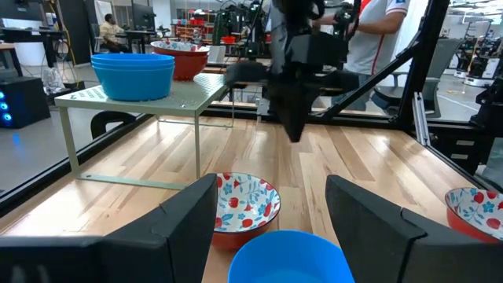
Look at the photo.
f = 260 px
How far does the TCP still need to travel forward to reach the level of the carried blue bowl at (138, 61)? 270 mm.
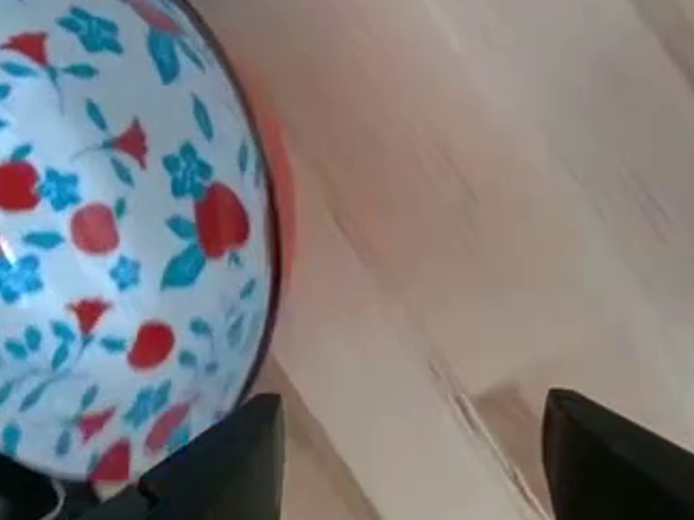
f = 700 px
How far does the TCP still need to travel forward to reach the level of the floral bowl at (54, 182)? 83 mm.
